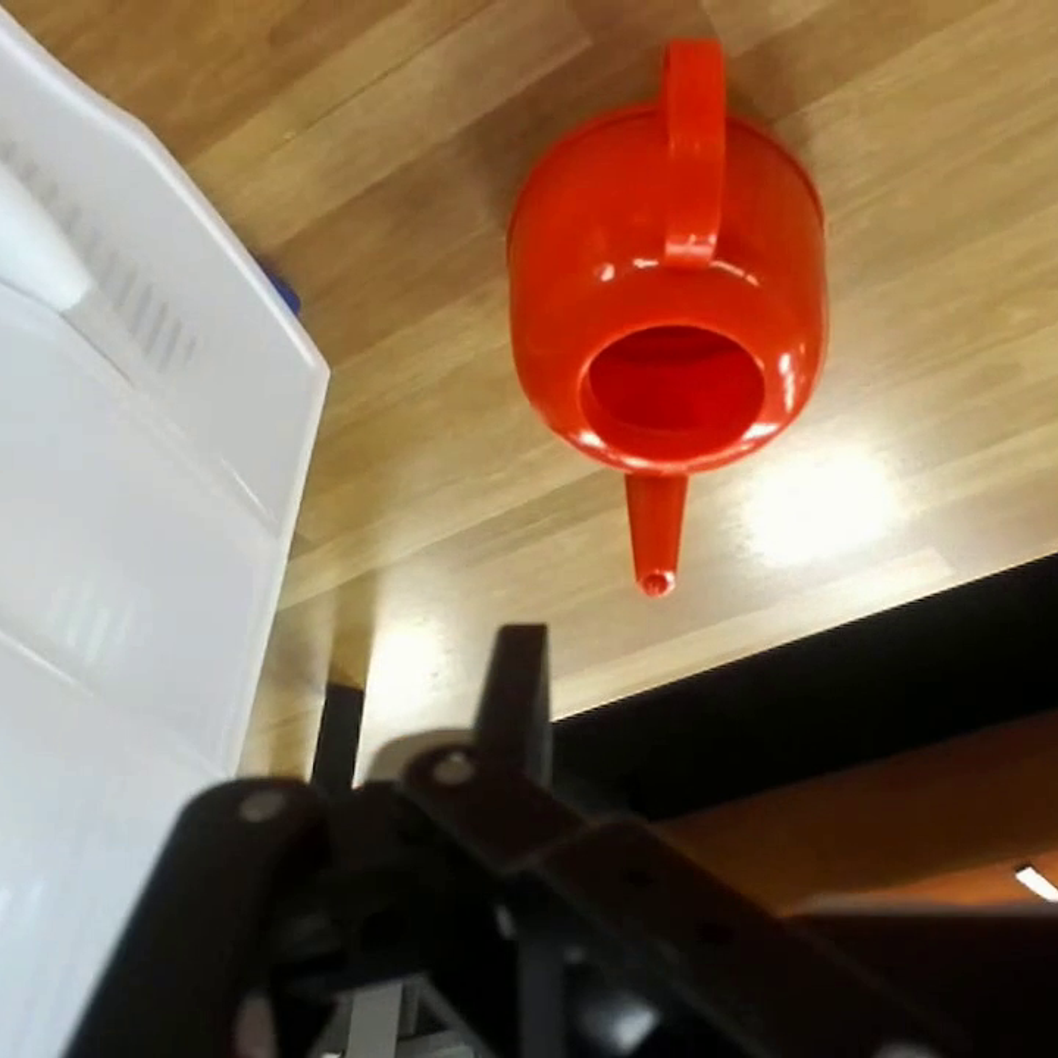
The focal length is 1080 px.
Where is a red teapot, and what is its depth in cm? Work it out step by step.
Location: (588, 296)
Edge pixels: (529, 400), (825, 226)
Span in the image = sqrt((825 - 529)^2 + (400 - 226)^2) = 343 px
Physical span ≈ 11.3 cm
Distance from the camera = focal length * physical span / span in the image = 1080 * 11.3 / 343 = 35.6 cm
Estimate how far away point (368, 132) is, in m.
0.374
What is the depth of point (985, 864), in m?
1.924
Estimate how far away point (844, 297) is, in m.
0.430
